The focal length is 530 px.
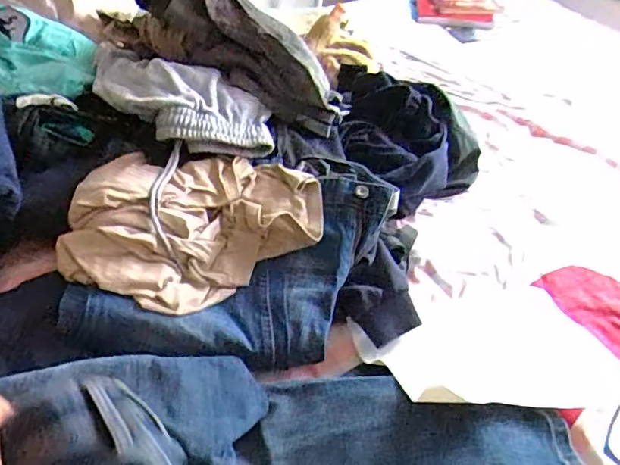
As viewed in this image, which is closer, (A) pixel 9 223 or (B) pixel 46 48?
(A) pixel 9 223

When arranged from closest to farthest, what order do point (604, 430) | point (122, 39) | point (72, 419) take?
point (72, 419), point (604, 430), point (122, 39)

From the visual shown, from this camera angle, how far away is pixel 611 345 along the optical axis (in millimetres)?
714

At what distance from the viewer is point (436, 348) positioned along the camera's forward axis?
2.225 feet

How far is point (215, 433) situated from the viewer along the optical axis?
1.673 feet

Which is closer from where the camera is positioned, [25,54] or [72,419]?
[72,419]

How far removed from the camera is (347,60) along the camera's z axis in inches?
42.69

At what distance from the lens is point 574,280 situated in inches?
31.23

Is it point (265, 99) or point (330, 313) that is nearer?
point (330, 313)

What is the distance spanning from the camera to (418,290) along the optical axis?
2.478 ft

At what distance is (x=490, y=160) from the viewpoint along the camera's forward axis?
3.309 feet

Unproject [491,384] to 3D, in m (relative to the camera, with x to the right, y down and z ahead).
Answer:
(0.225, 0.189, 0.659)

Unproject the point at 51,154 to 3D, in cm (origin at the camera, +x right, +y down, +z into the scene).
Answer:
(-34.4, -10.5, 70.8)

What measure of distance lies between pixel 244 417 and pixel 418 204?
0.477 metres

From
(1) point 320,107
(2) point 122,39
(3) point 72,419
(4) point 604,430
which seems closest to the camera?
(3) point 72,419

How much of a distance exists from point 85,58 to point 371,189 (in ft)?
1.663

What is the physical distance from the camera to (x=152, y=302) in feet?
1.984

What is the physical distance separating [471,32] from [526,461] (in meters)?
1.368

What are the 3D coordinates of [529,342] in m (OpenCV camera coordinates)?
(0.289, 0.145, 0.699)

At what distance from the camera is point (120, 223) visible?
622 millimetres

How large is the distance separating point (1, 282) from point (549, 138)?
3.369ft

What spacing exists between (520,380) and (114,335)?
19.20 inches

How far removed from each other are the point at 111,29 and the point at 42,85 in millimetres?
217
